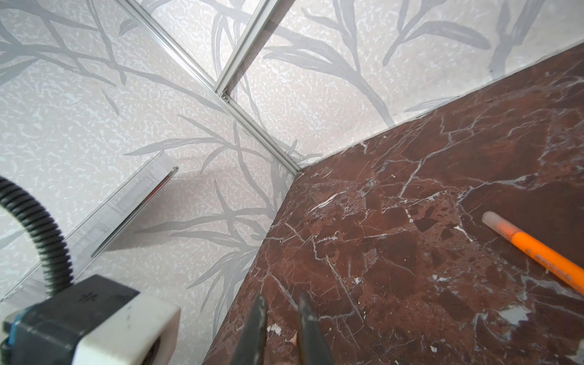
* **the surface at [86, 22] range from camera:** 55.7 centimetres
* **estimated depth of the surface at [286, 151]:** 83.6 centimetres
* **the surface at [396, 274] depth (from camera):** 31.2 centimetres
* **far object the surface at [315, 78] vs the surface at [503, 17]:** the surface at [315, 78]
